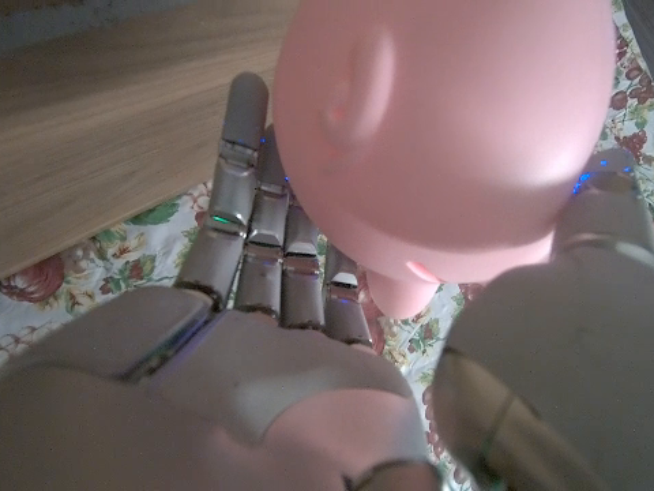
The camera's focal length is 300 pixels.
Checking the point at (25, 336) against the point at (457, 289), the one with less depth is the point at (25, 336).
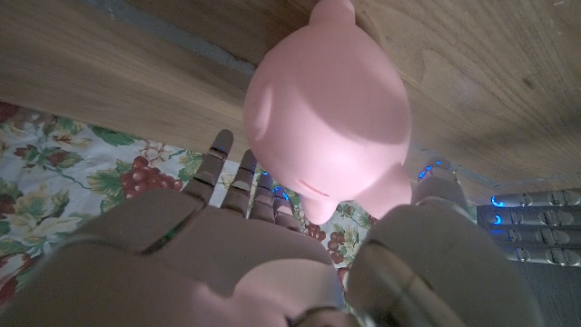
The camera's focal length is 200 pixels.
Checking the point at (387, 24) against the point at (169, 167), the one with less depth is the point at (387, 24).
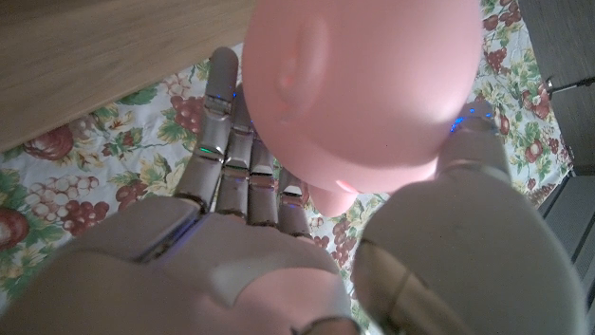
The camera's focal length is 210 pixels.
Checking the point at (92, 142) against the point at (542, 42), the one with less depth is the point at (92, 142).
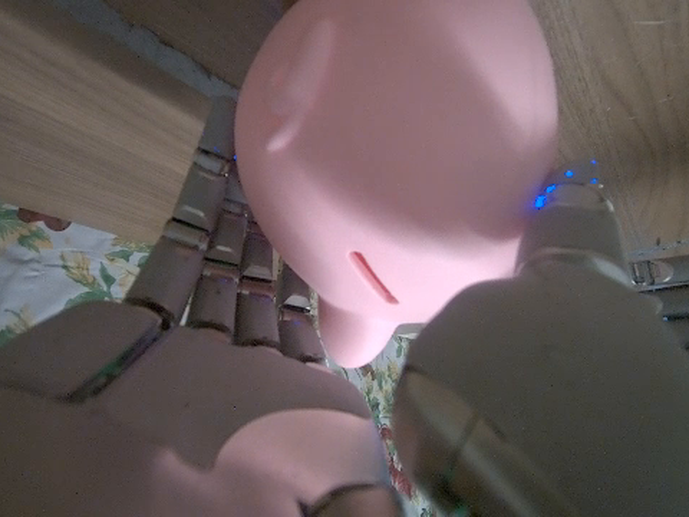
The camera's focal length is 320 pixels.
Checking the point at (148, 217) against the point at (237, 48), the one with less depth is the point at (237, 48).
